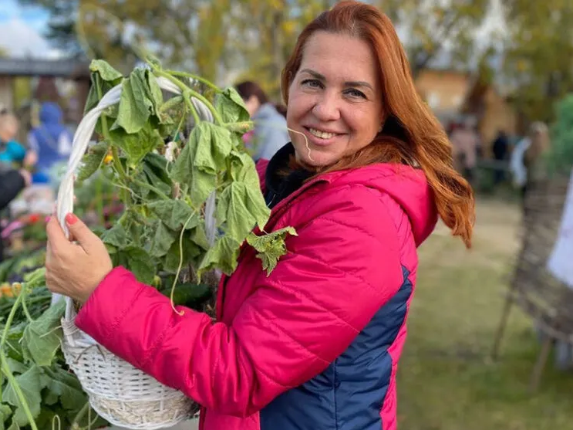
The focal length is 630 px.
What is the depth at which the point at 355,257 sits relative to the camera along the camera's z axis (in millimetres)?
1200

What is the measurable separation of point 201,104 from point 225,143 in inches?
6.3

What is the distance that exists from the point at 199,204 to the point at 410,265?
474 mm

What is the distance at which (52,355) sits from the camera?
4.23 feet

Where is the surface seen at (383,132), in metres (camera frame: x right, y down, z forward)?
(0.23, -0.20, 1.52)

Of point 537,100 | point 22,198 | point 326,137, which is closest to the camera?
point 326,137

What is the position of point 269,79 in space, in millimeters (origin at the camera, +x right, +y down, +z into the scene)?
(-236, -1870, 8700)

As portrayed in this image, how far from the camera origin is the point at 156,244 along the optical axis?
4.60ft

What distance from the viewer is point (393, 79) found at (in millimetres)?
1372

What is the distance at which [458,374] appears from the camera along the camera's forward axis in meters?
4.87

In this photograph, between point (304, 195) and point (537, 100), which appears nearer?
point (304, 195)

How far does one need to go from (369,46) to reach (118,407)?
36.7 inches

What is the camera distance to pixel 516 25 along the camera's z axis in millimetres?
14681

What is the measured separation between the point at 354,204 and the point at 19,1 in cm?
2783

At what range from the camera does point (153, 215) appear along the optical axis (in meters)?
1.50

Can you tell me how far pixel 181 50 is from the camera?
1558 centimetres

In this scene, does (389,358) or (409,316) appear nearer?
(389,358)

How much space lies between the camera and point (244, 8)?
25.8ft

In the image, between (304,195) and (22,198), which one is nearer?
(304,195)

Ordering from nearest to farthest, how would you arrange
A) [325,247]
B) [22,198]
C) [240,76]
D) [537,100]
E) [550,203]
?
[325,247] → [550,203] → [22,198] → [240,76] → [537,100]

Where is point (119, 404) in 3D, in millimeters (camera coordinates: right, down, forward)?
(-347, 393, 1295)

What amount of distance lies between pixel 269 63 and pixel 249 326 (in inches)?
290

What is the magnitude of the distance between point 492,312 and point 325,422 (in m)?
5.64
